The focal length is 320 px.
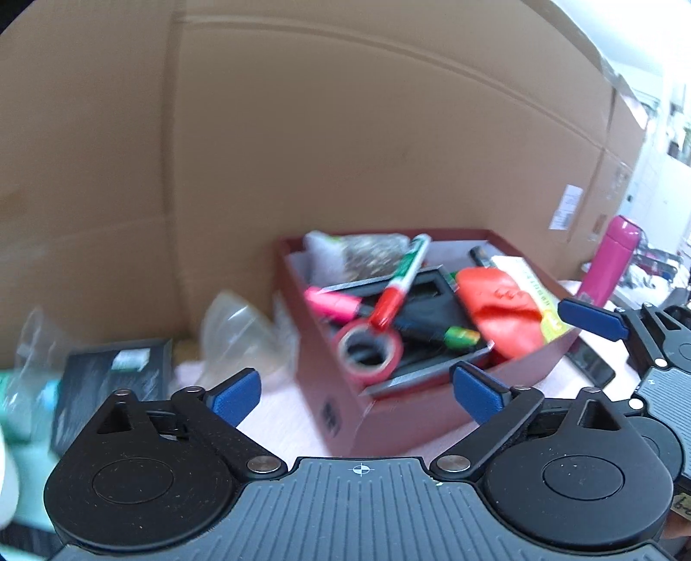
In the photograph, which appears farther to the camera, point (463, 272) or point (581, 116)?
point (581, 116)

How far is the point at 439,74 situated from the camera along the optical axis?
247mm

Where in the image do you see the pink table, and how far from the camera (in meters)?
(276, 415), 0.267 meters

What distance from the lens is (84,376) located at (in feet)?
0.545

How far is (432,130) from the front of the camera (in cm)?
28.4

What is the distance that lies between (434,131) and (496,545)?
32.1 centimetres

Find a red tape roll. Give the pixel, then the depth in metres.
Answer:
[369,348], 0.230 metres

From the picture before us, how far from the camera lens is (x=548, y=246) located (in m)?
0.518

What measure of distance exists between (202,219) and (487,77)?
12.23 inches

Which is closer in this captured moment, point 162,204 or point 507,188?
point 162,204

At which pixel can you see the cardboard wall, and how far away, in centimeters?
(302,143), 24.1 centimeters

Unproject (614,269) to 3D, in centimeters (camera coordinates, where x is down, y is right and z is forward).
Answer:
(-3.5, 42.9, 40.7)

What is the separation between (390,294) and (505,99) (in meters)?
0.268

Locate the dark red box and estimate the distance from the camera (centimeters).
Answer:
[414, 415], 19.7 centimeters

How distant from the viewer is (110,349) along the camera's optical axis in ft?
0.659

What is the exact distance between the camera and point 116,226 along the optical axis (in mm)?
207

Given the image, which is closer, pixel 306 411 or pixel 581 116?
pixel 306 411

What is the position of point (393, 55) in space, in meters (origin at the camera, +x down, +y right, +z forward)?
(-0.197, 0.034, 0.221)

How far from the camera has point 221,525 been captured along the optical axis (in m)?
0.042

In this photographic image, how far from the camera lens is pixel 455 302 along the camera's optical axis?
269mm

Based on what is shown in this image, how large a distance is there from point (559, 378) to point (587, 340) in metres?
0.137
